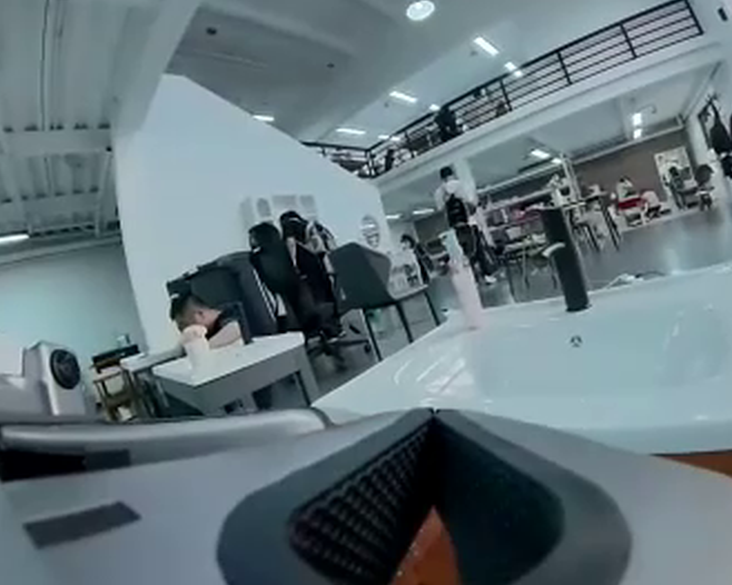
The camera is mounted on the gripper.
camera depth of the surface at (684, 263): 68.5 inches
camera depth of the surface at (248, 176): 163.0 inches
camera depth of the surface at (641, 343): 14.3 inches
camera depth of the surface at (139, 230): 105.9 inches
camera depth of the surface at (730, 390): 6.3 inches
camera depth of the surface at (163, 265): 115.3 inches
